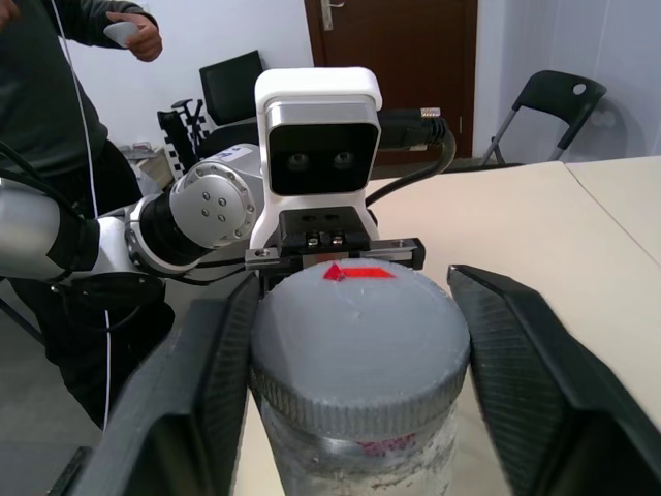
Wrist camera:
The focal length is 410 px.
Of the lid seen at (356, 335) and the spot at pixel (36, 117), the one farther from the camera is the spot at pixel (36, 117).
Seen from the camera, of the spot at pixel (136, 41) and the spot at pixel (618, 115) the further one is the spot at pixel (618, 115).
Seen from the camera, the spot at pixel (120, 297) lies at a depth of 31.1 centimeters.
